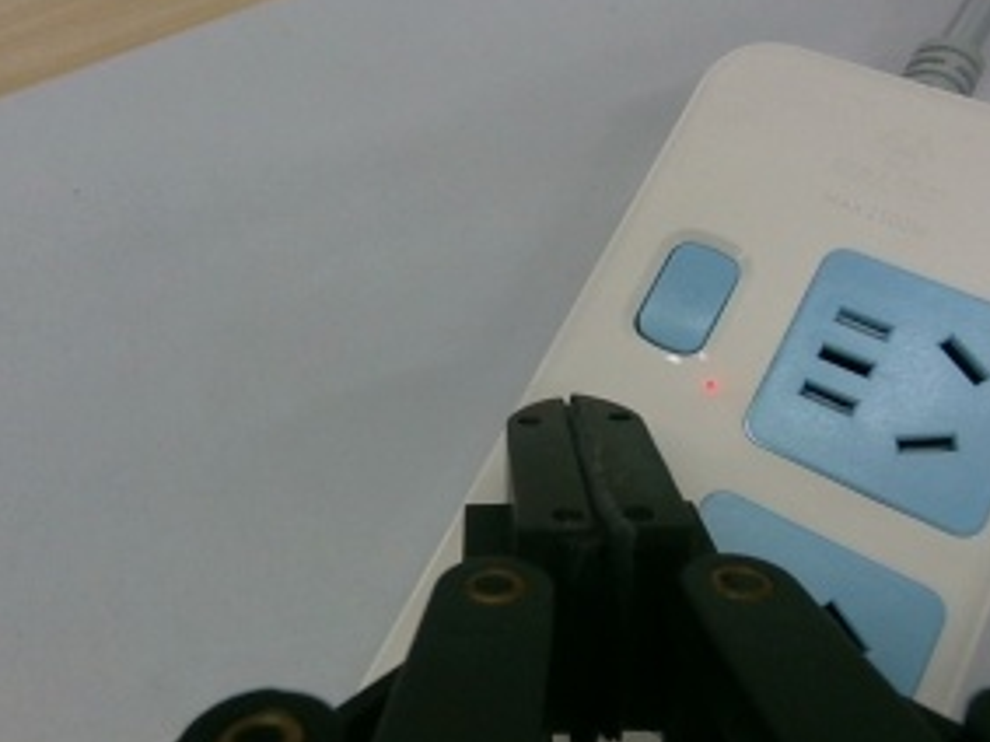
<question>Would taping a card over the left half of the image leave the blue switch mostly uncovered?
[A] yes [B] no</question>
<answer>A</answer>
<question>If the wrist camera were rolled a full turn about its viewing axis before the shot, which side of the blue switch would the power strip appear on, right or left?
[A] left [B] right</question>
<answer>B</answer>
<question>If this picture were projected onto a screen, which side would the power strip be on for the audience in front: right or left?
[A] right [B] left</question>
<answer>A</answer>
